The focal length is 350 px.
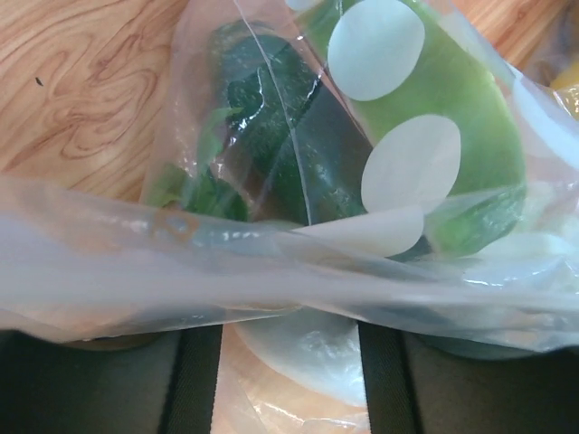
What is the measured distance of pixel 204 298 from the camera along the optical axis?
98mm

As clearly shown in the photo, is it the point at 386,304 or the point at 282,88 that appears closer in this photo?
the point at 386,304

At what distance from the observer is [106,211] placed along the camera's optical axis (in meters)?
0.134

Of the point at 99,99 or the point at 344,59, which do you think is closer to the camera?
the point at 99,99

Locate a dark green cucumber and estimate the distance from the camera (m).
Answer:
[280, 145], 0.146 m

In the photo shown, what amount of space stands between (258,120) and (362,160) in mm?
47

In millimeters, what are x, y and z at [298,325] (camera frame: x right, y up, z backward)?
(1, -37, -121)

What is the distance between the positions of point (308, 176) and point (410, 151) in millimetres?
49

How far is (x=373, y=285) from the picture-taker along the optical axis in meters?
0.106

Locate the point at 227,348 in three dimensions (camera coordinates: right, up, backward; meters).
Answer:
(-0.020, -0.038, -0.104)

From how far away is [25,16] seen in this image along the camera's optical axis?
0.382 ft

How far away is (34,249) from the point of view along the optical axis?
4.79 inches

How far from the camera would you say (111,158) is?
0.135 metres

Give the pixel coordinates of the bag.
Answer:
[271,271]

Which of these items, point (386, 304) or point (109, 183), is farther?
point (109, 183)

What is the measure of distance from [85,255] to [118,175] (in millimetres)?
33

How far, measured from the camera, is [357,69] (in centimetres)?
16.5

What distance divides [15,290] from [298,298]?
0.096 meters

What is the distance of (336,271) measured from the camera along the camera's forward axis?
4.50 inches
